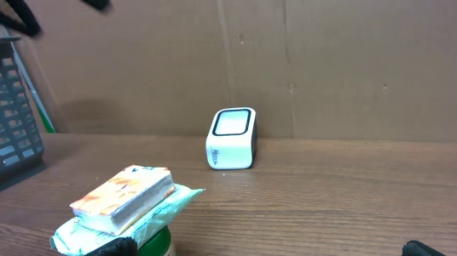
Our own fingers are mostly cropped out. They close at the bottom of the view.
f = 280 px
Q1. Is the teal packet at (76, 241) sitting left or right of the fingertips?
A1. Left

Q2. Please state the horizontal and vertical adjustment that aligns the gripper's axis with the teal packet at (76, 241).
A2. 0.163 metres to the left, 0.093 metres down

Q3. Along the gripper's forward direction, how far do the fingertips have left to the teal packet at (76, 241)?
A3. Approximately 0.106 metres

